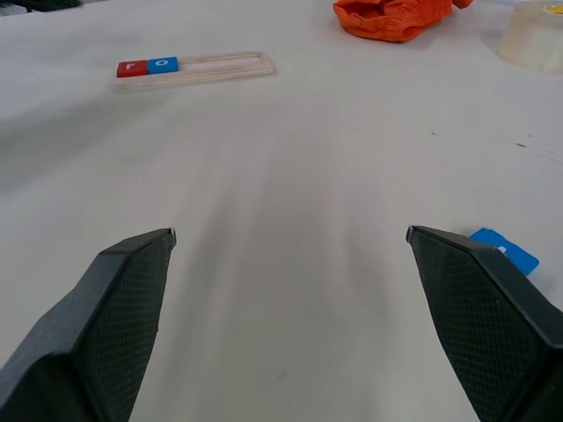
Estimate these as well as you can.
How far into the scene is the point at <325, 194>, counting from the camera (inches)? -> Estimated at 9.0in.
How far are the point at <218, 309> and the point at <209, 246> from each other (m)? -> Best guess: 0.041m.
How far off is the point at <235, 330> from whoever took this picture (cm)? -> That's 16.1cm.
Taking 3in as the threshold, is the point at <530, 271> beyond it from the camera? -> yep
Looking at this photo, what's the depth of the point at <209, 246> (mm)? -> 197mm from the camera.
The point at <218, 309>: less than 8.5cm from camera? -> nope
